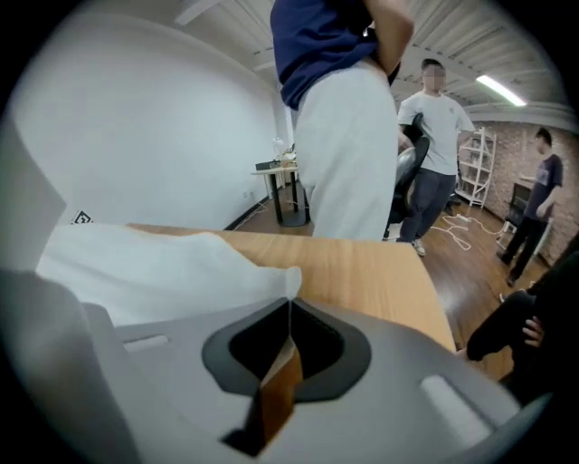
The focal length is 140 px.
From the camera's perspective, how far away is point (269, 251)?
0.213 meters

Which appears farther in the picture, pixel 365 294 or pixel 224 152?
pixel 224 152

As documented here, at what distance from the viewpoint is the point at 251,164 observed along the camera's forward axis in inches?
89.74

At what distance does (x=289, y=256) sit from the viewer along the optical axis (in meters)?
0.196

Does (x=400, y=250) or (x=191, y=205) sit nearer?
(x=400, y=250)

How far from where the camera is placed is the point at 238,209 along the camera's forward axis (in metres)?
2.055

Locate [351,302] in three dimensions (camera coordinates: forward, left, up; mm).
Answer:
(121, -60, -69)

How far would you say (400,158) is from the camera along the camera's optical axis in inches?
24.53

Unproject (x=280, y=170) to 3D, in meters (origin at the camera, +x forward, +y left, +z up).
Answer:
(1.287, 0.117, 0.619)

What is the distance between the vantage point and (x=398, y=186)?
74.3cm

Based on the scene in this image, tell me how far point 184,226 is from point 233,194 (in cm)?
91.6

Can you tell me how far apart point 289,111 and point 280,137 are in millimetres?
890

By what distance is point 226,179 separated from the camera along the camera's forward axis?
174.5cm

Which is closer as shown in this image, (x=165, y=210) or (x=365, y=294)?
(x=365, y=294)

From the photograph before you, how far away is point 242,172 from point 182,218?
4.075 feet

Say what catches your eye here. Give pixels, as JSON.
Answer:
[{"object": "white T-shirt", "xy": [435, 136]}, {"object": "dark wood floor", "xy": [469, 271]}]

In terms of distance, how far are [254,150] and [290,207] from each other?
128.8 centimetres

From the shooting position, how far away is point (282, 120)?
3.023 m
